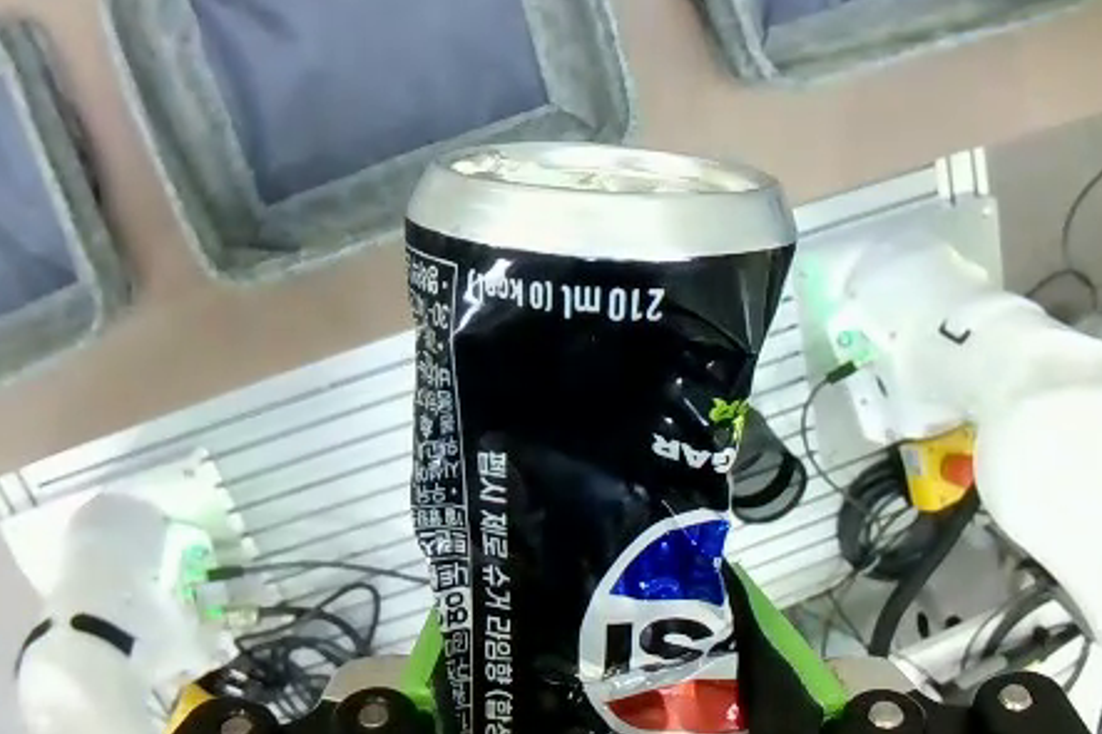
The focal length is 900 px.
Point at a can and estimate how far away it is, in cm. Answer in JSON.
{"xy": [593, 287], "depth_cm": 10.3}
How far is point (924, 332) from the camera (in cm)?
74.0
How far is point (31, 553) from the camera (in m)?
0.802
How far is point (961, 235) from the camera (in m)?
0.839
